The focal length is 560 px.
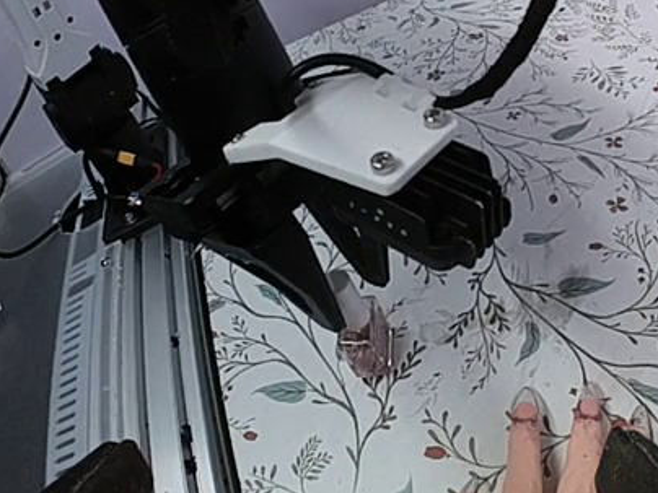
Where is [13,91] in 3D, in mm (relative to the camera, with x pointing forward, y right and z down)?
(654, -433, -199)

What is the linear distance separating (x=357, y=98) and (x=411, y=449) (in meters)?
0.172

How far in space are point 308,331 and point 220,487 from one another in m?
0.107

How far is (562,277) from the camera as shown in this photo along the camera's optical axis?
0.952 feet

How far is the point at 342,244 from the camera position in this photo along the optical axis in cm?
26.9

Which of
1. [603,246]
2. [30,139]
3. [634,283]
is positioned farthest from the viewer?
[30,139]

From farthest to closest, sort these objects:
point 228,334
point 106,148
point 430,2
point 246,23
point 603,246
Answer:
1. point 430,2
2. point 106,148
3. point 228,334
4. point 603,246
5. point 246,23

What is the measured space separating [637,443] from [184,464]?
272 mm

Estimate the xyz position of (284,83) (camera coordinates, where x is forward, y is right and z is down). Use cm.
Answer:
(20.0, -1.7, -6.0)

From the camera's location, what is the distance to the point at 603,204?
312 mm

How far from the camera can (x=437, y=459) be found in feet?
0.818

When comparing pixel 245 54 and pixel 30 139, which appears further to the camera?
pixel 30 139

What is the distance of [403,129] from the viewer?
0.528 ft

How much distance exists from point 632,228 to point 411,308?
0.458 ft

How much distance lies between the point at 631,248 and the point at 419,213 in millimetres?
199

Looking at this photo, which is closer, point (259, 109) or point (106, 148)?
point (259, 109)

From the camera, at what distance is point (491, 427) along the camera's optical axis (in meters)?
0.250

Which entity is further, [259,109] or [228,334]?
[228,334]

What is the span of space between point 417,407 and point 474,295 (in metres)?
0.075

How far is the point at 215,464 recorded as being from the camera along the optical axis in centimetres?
29.4

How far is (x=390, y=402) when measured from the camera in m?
0.281

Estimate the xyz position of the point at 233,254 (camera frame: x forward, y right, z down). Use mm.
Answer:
(216, -37, 3)

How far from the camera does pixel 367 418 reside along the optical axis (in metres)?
0.279
